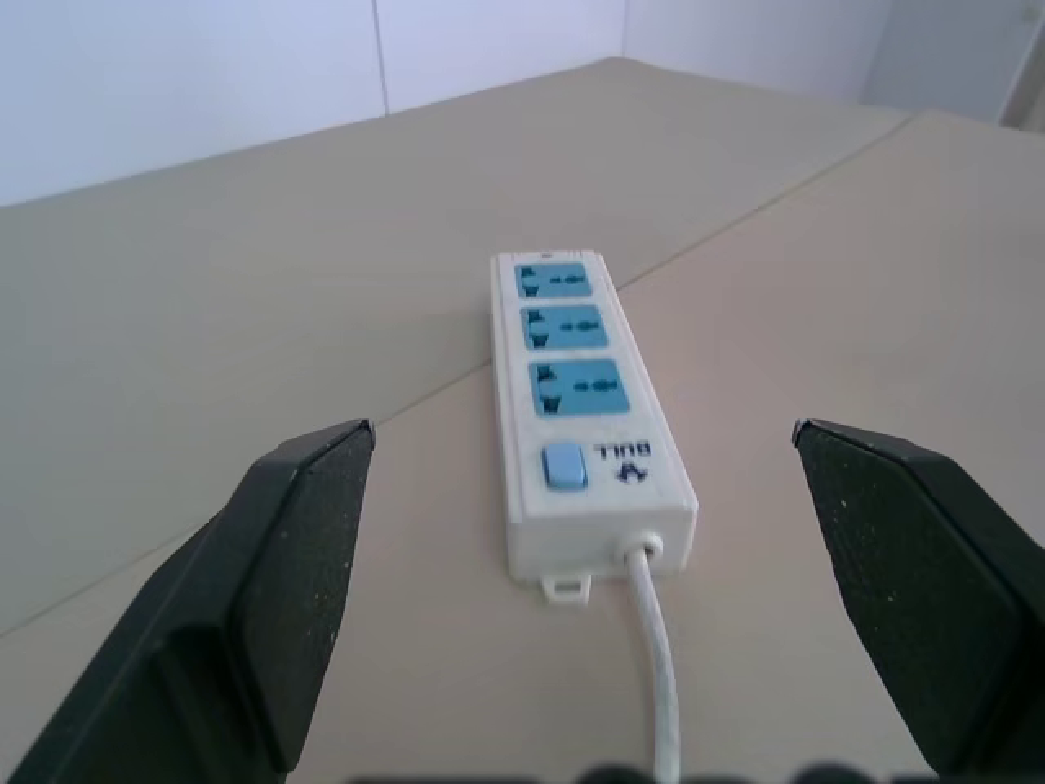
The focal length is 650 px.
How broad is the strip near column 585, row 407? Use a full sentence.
The real-world width of the strip near column 585, row 407 is close to 55 millimeters.
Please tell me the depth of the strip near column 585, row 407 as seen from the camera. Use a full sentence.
The scene depth at the strip near column 585, row 407 is 223 millimeters.
